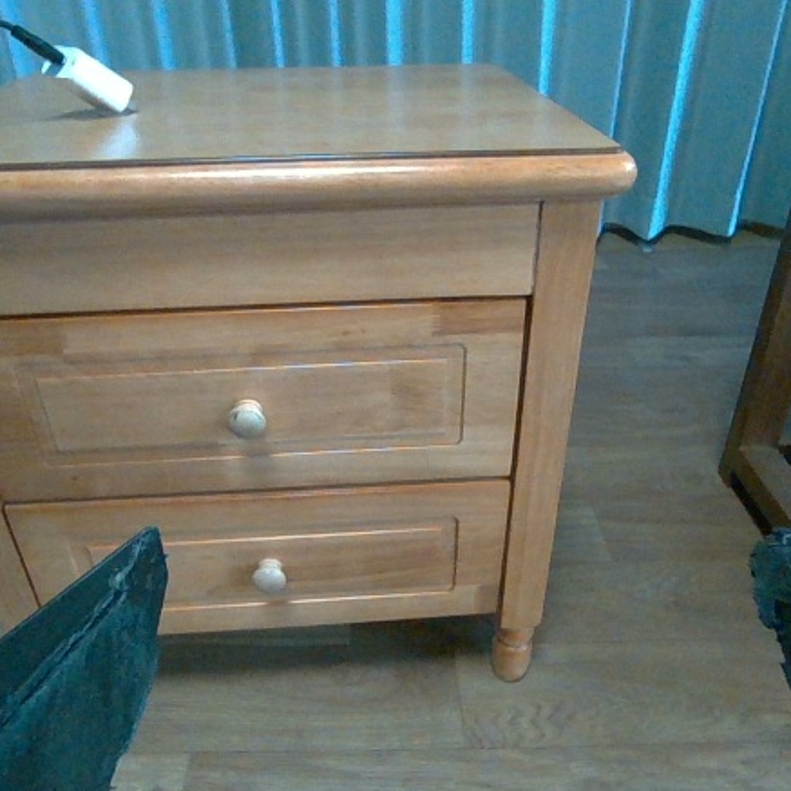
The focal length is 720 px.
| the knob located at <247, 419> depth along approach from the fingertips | 12.6 inches. |
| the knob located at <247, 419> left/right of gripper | Left. |
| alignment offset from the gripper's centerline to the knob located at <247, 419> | 4.1 inches to the left, then 7.3 inches down. |
